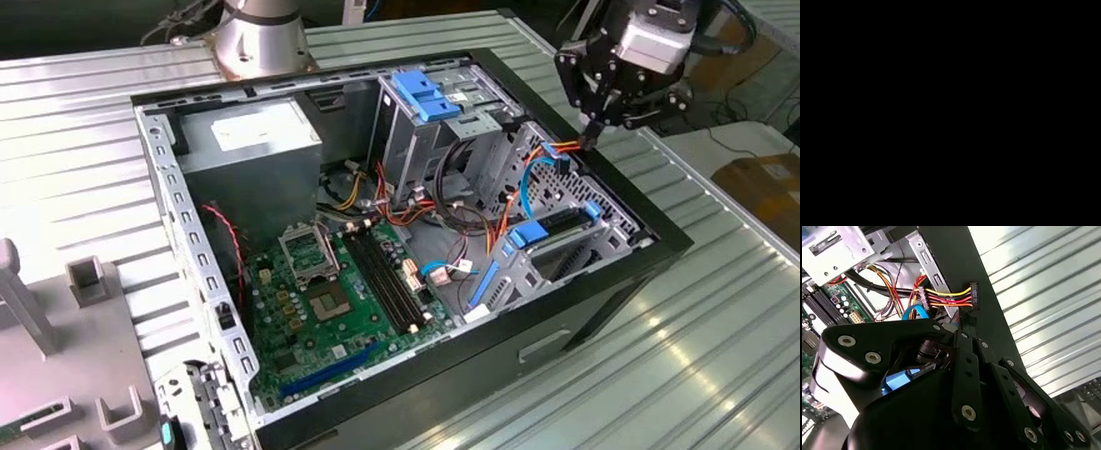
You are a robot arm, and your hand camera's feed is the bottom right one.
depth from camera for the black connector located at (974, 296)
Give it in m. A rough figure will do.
roughly 0.16 meters
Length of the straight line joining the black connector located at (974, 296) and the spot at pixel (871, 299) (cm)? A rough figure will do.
roughly 23 centimeters
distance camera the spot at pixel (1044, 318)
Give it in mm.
roughly 387 millimeters
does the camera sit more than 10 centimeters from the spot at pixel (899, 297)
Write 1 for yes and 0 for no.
1
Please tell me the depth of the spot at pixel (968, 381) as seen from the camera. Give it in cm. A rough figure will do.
roughly 8 centimeters
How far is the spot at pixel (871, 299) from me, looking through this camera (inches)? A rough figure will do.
roughly 13 inches
